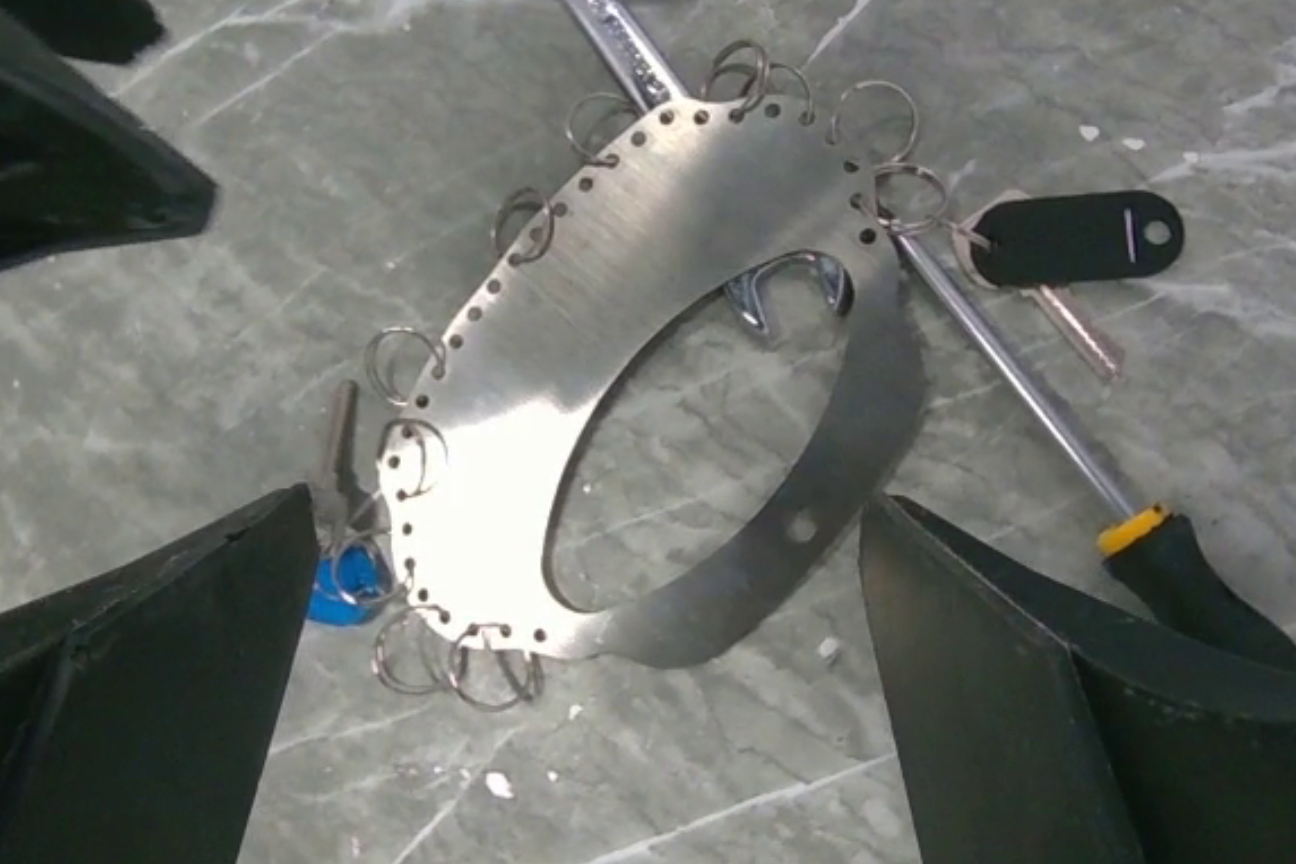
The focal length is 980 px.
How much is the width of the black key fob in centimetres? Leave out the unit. 2.2
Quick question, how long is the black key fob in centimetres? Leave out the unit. 4.9
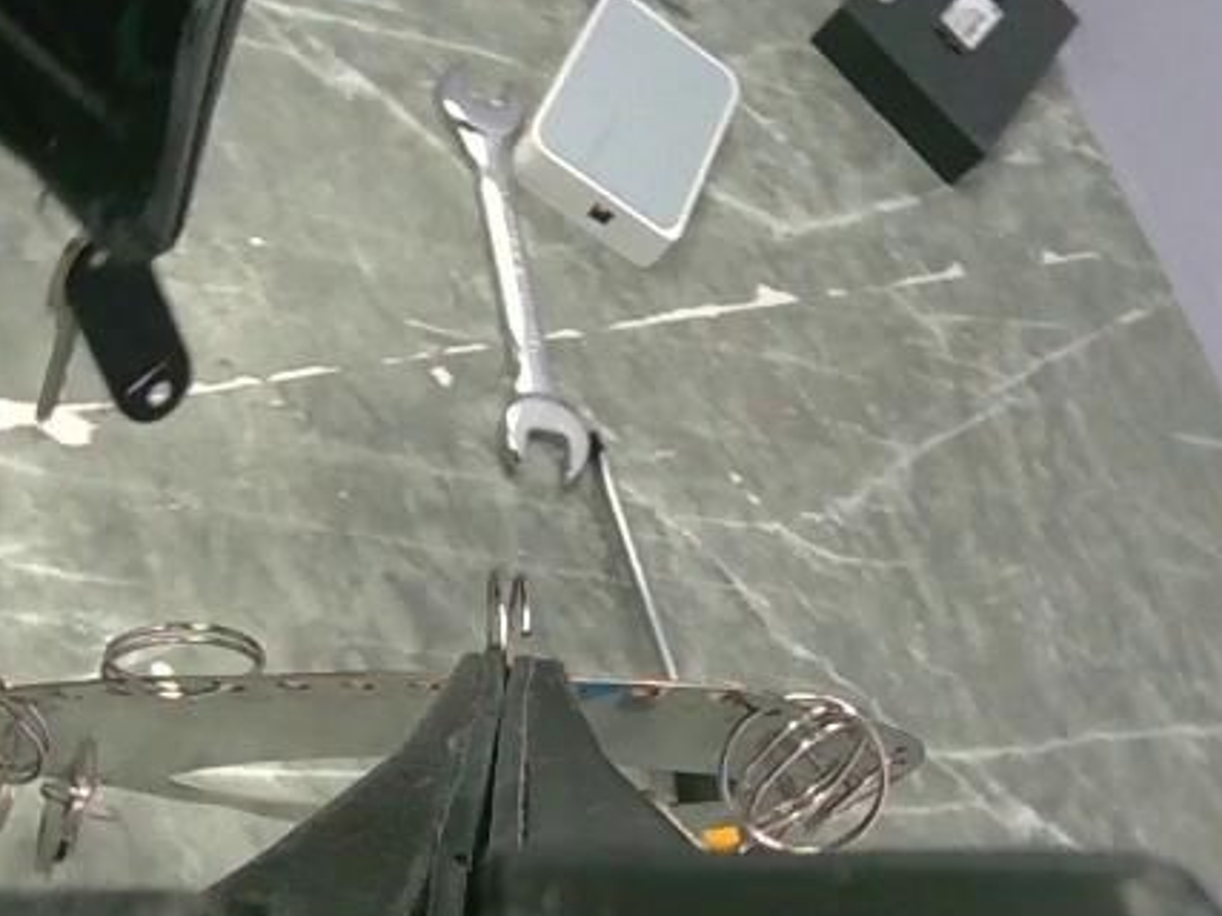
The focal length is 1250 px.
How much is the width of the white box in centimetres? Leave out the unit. 7.0
